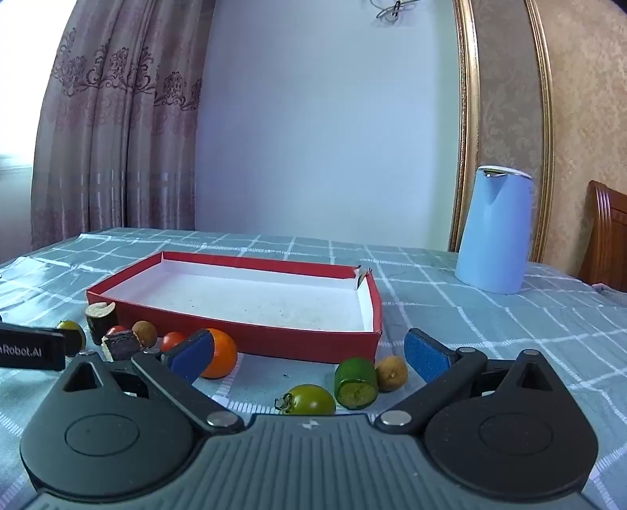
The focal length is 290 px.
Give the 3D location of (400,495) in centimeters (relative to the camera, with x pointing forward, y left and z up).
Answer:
(3.5, -1.4, -3.9)

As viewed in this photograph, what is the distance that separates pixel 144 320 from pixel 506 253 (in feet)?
1.833

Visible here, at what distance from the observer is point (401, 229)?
3.814 ft

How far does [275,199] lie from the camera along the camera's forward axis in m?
1.296

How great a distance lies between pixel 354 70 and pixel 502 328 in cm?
116.0

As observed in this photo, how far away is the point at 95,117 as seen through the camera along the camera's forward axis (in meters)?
0.763

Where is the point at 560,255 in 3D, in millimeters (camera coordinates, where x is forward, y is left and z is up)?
(856, -964, 5)

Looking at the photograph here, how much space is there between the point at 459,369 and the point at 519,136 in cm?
116.8

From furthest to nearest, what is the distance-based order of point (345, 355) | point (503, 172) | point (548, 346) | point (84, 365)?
point (503, 172), point (548, 346), point (345, 355), point (84, 365)

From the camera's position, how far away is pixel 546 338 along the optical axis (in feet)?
0.963

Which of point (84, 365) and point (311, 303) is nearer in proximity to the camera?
point (84, 365)

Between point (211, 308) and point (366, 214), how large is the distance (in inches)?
37.50

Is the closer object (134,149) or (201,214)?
(134,149)

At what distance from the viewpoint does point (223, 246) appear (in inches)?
24.58

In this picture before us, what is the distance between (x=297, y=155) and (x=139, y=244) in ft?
2.706

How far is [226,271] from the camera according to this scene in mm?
430

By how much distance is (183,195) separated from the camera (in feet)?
4.527

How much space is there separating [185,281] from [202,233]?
361 millimetres

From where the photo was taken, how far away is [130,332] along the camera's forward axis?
0.675 ft

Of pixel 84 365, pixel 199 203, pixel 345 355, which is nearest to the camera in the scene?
pixel 84 365

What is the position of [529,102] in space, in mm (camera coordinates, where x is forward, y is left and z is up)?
(800, -837, 594)

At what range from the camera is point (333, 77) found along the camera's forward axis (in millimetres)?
1108

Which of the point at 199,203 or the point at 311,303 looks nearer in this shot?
the point at 311,303
